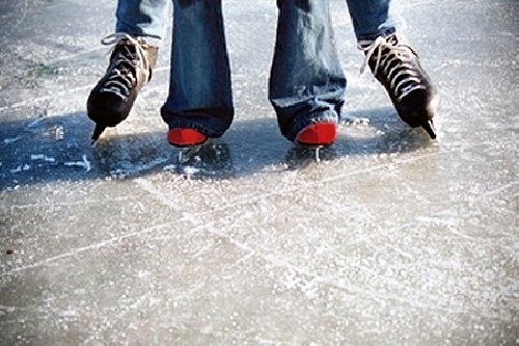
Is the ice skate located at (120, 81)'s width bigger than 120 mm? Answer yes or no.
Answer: no
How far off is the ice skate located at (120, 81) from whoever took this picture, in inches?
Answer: About 135.7 in from the camera.
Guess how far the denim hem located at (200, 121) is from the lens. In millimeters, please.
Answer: Maybe 3372 mm.
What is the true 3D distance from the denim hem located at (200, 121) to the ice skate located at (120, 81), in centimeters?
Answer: I get 24.2 cm.
